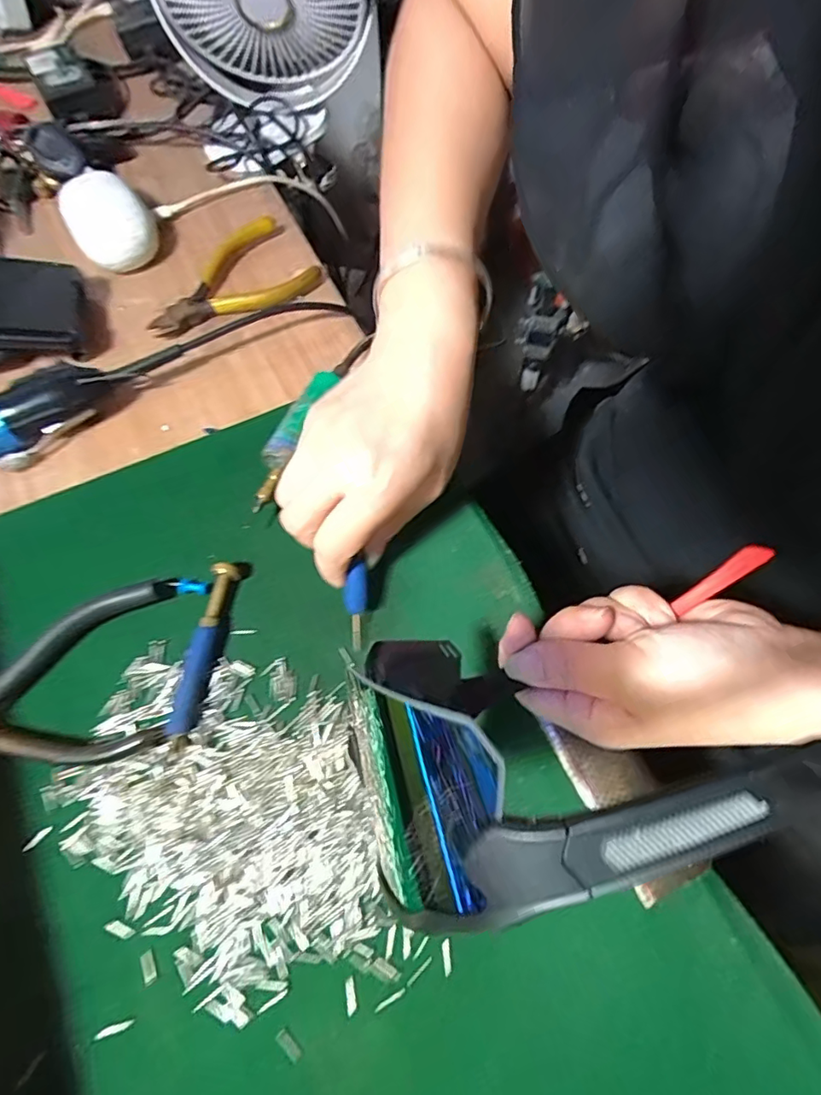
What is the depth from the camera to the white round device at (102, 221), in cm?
41.3
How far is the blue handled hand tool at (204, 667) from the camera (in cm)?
27.3
